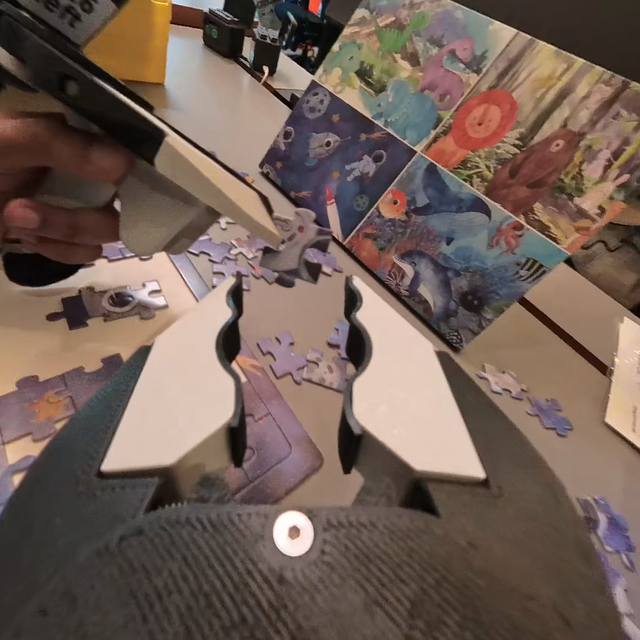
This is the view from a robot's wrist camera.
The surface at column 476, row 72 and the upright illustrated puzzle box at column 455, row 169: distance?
80 mm.
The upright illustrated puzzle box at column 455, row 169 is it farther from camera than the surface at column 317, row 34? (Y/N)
N.
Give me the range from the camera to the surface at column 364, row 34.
320 mm.
